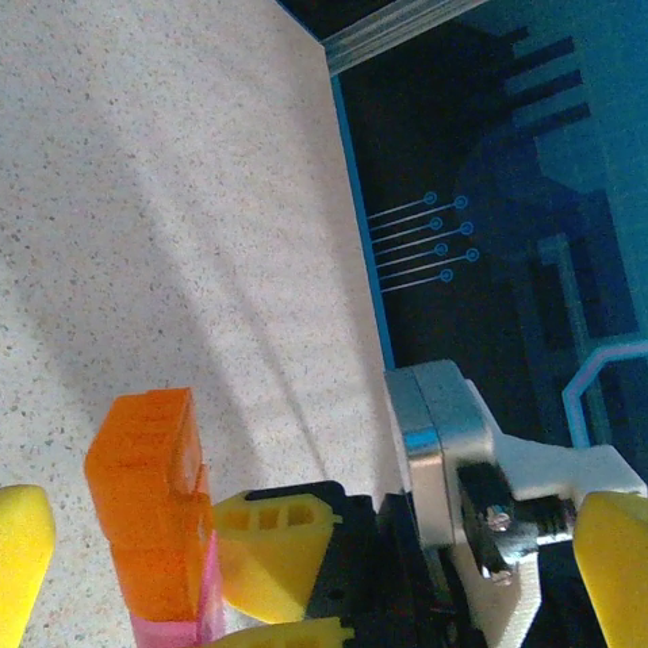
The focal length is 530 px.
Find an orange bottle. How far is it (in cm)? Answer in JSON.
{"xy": [146, 474], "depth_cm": 12.5}
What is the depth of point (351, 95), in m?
0.79
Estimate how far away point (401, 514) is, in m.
0.19
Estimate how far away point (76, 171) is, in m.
0.33
